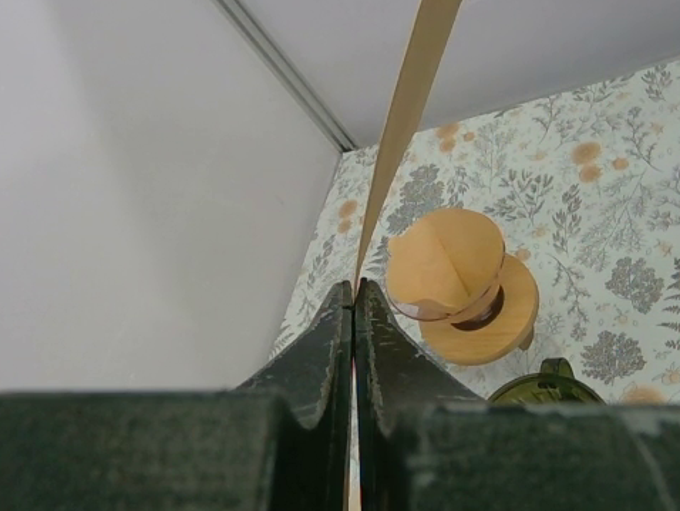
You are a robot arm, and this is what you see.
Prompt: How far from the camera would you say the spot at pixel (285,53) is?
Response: 98.6 cm

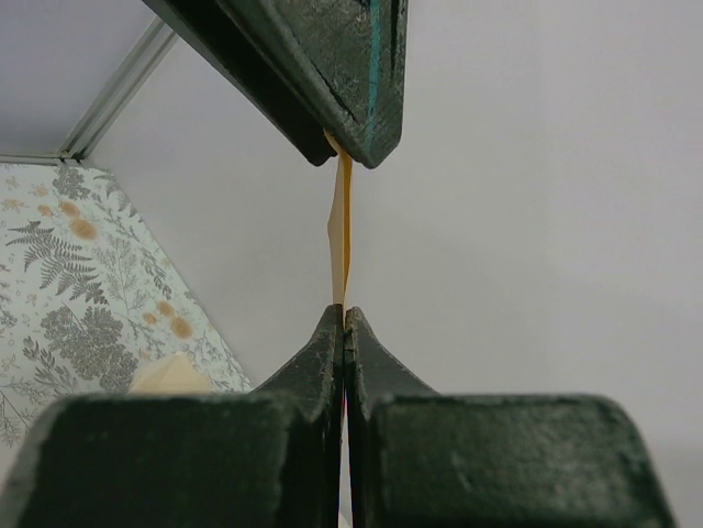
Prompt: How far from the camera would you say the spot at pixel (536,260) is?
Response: 57.7 cm

